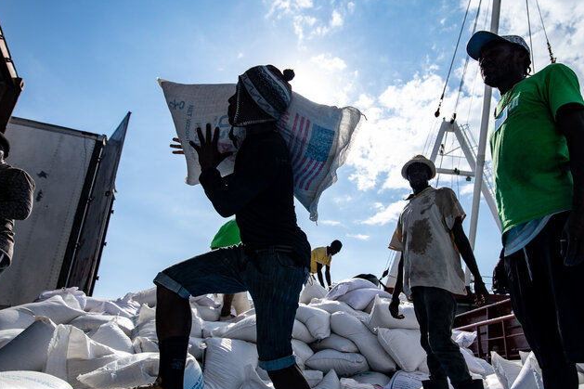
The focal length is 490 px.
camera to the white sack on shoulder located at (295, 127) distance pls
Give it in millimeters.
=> 2089 millimeters
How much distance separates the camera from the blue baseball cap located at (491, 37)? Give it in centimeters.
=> 213.1 centimeters
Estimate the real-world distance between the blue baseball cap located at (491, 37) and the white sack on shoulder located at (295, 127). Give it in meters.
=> 0.933 meters
